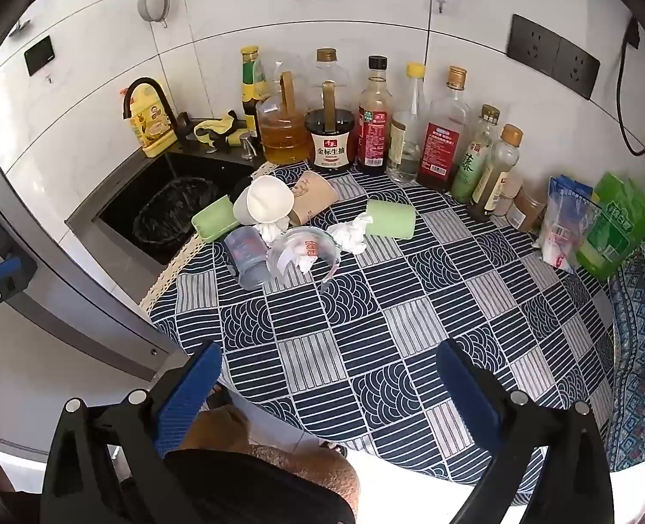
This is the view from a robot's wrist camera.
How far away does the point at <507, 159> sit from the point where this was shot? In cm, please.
approx. 33cm
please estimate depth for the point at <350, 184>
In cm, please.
approx. 51cm
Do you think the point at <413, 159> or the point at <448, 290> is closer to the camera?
the point at <448, 290>
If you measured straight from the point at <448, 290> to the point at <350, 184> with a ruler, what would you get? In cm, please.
approx. 27cm
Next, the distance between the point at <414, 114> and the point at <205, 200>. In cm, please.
approx. 48cm
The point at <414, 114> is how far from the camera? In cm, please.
approx. 39cm
